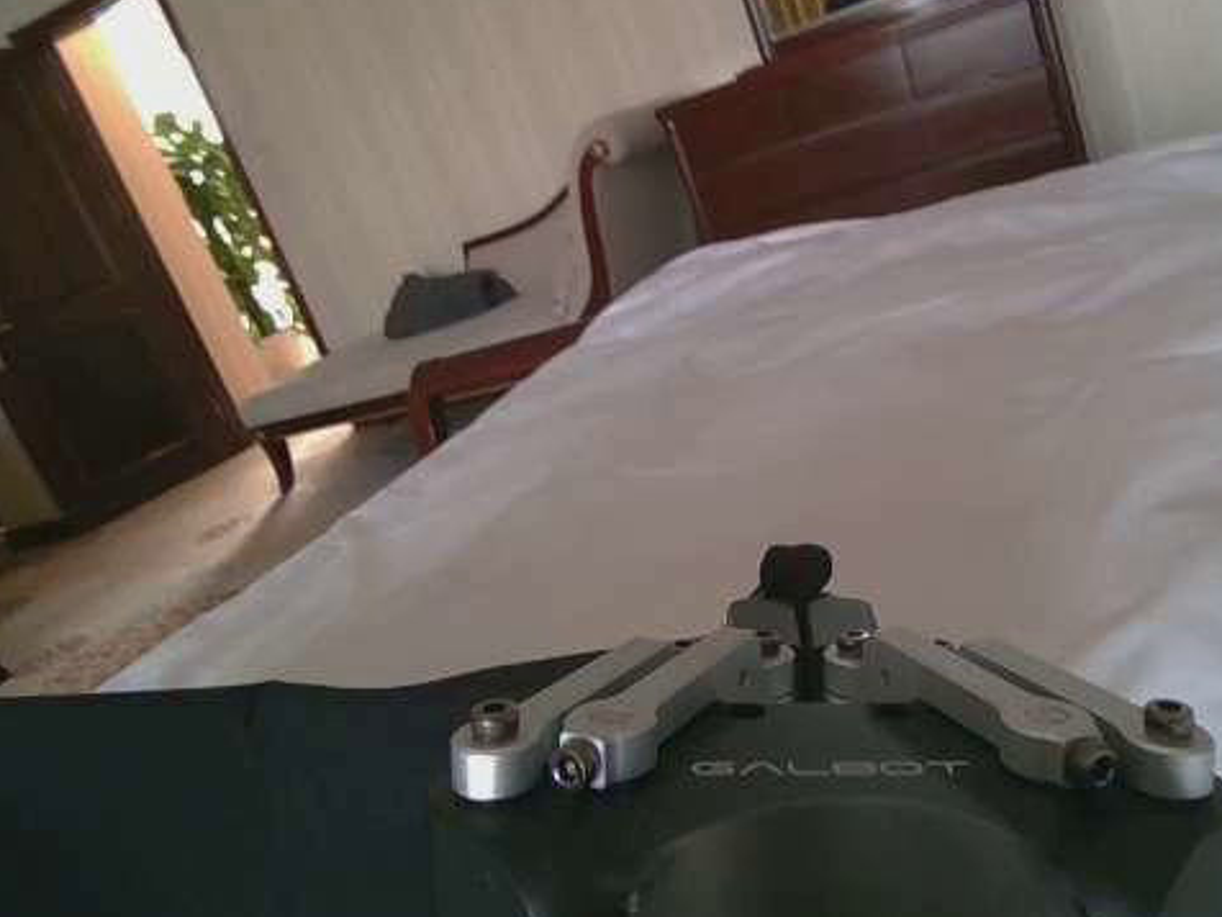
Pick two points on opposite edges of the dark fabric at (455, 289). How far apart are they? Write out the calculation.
Physical span ≈ 43.7 cm
Endpoints: (389, 312), (499, 275)
Apparent span = √((499 − 389)² + (312 − 275)²) = 116 px
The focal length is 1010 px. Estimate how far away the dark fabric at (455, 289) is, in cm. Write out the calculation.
Depth = focal length × physical span / apparent span = 1010 × 43.7 / 116 = 380.5 cm
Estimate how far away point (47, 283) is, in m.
4.29
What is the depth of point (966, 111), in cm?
274.2
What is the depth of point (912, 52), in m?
2.73
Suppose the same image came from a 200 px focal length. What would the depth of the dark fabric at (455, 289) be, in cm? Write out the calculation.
Depth = focal length × physical span / apparent span = 200 × 43.7 / 116 = 75.3 cm
